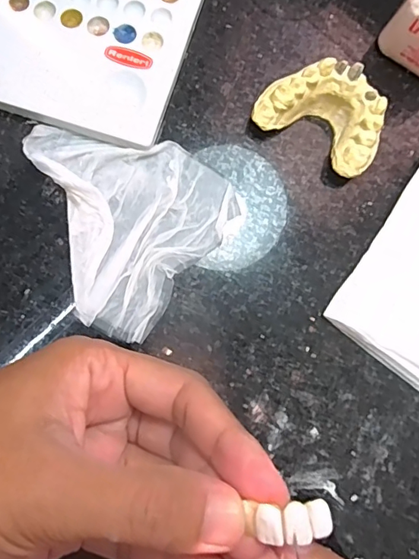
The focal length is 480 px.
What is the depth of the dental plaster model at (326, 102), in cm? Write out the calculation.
Edge pixels: (264, 89), (376, 155)
True span ≈ 5.8 cm
Apparent span = √((376 − 264)² + (155 − 89)²) = 130 px
Depth = focal length × true span ÷ apparent span = 480 × 5.8 ÷ 130 = 21.4 cm
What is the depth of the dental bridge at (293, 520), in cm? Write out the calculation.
Edge pixels: (245, 523), (333, 523)
True span ≈ 2.4 cm
Apparent span = 333 − 245 = 88 px
Depth = focal length × true span ÷ apparent span = 480 × 2.4 ÷ 88 = 13.1 cm
